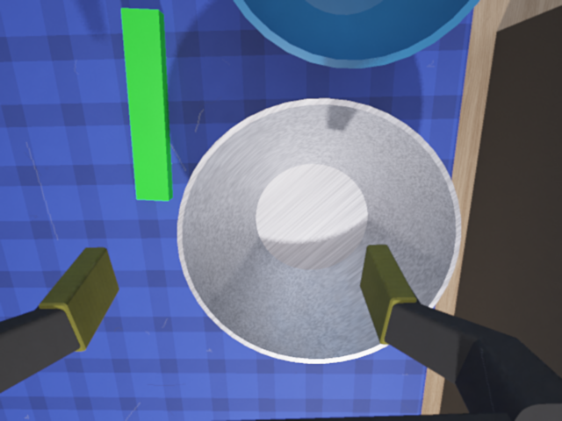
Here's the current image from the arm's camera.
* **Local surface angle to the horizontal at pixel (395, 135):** 63°
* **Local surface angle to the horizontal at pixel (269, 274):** 48°
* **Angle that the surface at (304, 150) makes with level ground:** 48°
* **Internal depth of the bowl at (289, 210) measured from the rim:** 39 millimetres
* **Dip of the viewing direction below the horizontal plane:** 74°
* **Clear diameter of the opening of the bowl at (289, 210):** 118 millimetres
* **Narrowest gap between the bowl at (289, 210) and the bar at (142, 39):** 32 millimetres
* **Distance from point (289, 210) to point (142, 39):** 108 millimetres
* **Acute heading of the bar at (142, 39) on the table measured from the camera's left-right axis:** 87°
